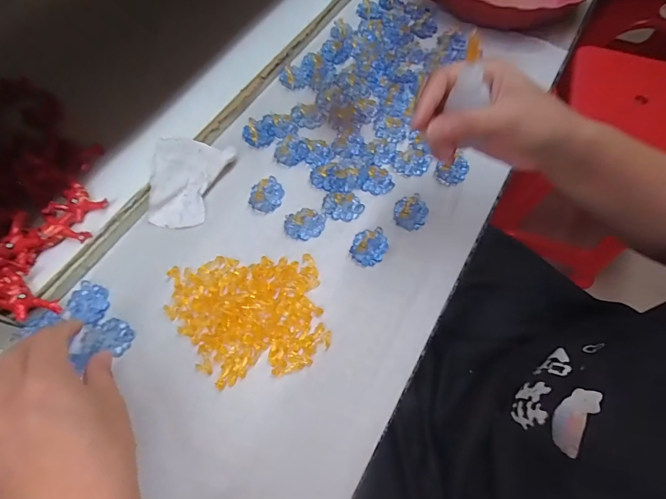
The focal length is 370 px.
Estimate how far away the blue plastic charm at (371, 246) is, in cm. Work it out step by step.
Edges: (368, 229), (368, 266)
Actual size ≈ 3.3 cm
Apparent size = 266 - 229 = 37 px
Distance = focal length * actual size / apparent size = 370 * 3.3 / 37 = 33.0 cm
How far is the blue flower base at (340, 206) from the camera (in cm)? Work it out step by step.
Edges: (321, 207), (364, 207)
Actual size ≈ 4.1 cm
Apparent size = 364 - 321 = 43 px
Distance = focal length * actual size / apparent size = 370 * 4.1 / 43 = 35.3 cm
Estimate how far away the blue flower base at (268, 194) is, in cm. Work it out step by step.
Edges: (251, 208), (281, 184)
Actual size ≈ 3.6 cm
Apparent size = sqrt((281 - 251)^2 + (208 - 184)^2) = 38 px
Distance = focal length * actual size / apparent size = 370 * 3.6 / 38 = 35.1 cm
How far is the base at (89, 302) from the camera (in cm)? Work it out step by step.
Edges: (102, 286), (84, 323)
Actual size ≈ 3.5 cm
Apparent size = sqrt((102 - 84)^2 + (323 - 286)^2) = 41 px
Distance = focal length * actual size / apparent size = 370 * 3.5 / 41 = 31.6 cm
